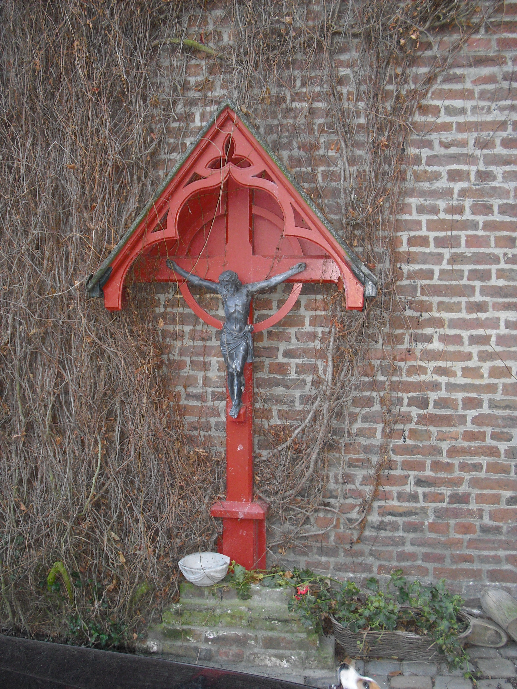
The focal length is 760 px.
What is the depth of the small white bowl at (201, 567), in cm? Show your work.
Opposite edges: (178, 564), (229, 564)
Actual size: about 21.3 cm
Size in pixels = 229 - 178 = 51 px
Depth = focal length * actual size / size in pixels = 760 * 21.3 / 51 = 317.4 cm
